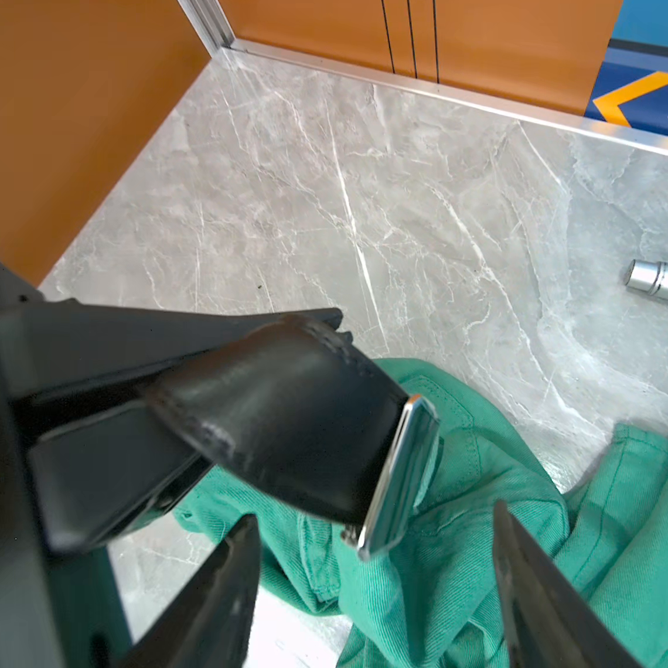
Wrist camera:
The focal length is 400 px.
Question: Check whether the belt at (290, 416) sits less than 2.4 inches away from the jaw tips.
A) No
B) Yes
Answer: B)

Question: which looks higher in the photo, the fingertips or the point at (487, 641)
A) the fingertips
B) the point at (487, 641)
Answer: A)

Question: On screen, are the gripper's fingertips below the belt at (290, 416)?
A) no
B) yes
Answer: B)

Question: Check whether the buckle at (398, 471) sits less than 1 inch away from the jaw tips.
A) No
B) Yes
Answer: B)

